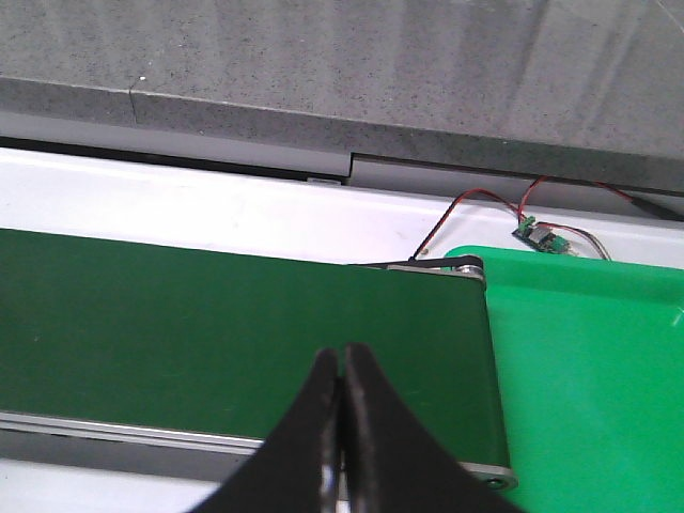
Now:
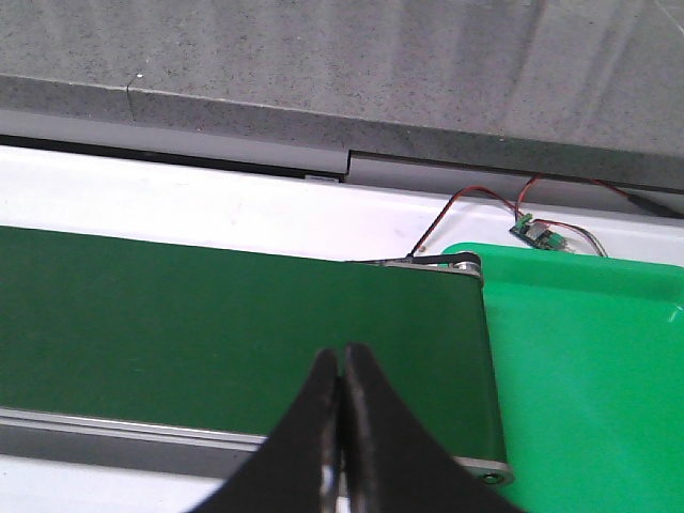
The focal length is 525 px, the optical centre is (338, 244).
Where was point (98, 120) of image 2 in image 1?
[101, 122]
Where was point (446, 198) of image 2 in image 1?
[448, 200]
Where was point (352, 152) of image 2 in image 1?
[354, 154]
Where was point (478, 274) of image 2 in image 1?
[481, 277]
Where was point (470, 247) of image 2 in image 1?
[473, 250]
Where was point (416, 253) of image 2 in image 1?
[418, 256]
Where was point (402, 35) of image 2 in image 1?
[404, 38]
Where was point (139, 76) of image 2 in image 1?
[142, 78]
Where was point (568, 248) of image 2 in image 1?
[571, 251]
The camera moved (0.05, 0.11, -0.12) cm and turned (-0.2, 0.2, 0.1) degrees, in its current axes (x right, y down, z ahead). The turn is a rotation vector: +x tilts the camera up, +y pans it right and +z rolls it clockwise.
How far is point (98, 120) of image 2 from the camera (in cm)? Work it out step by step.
In image 1: (101, 122)
Lens distortion: small
Corrected for the turn = (101, 122) rotated by (0.2, -0.2, -0.1) degrees = (98, 120)
Shift in x = 98 - 98 = 0 px, too small to triangulate
Depth by eye ≈ 55.0 cm
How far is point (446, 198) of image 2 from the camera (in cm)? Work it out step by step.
In image 1: (448, 200)
Lens distortion: small
Corrected for the turn = (448, 200) rotated by (0.2, -0.2, -0.1) degrees = (446, 198)
Shift in x = 446 - 446 = 0 px, too small to triangulate
Depth by eye ≈ 59.3 cm
